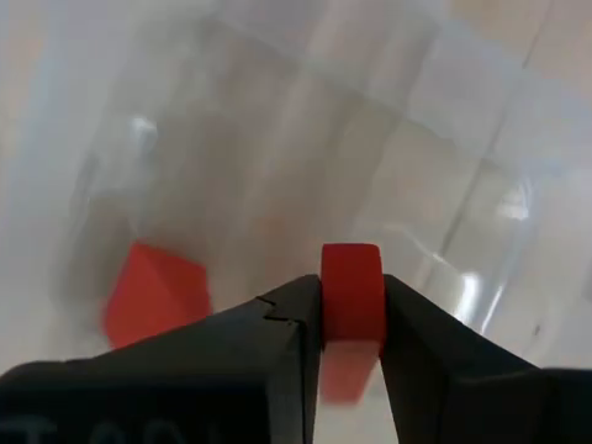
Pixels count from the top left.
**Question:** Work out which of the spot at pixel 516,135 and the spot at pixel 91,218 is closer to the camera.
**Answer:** spot at pixel 91,218

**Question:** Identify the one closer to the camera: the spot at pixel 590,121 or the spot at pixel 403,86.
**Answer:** spot at pixel 403,86

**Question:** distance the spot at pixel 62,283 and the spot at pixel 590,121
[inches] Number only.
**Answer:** 9.0

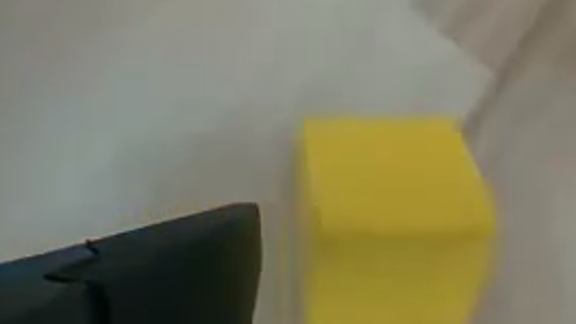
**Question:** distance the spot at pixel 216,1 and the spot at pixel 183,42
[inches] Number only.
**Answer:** 0.4

